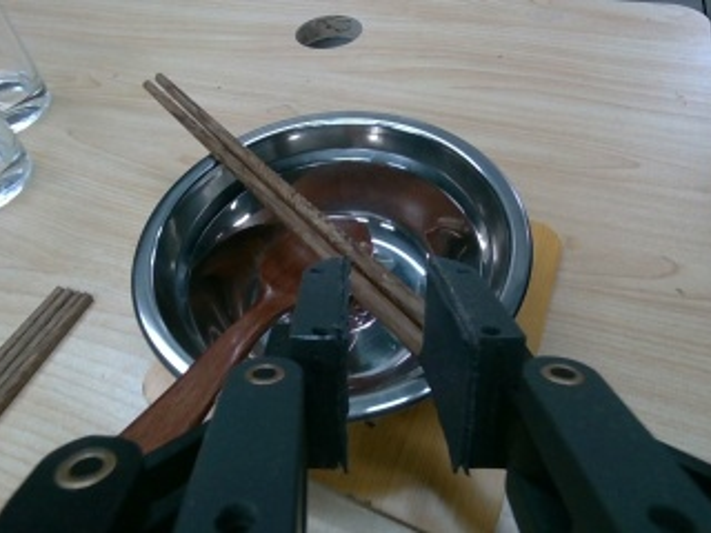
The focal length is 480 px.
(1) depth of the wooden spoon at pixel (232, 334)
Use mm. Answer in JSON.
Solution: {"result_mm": 138}
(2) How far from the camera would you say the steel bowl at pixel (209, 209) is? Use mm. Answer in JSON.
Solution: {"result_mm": 196}
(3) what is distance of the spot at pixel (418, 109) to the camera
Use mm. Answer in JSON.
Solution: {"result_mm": 288}
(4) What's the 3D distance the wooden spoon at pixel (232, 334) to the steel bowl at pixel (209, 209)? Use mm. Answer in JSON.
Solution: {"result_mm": 75}
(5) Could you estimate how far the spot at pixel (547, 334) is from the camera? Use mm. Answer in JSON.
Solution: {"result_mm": 193}
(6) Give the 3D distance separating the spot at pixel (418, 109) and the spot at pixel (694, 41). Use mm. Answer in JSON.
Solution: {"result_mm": 186}
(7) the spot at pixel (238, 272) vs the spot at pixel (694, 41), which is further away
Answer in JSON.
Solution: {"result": "spot at pixel (694, 41)"}
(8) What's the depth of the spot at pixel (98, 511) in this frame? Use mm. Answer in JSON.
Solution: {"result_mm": 50}
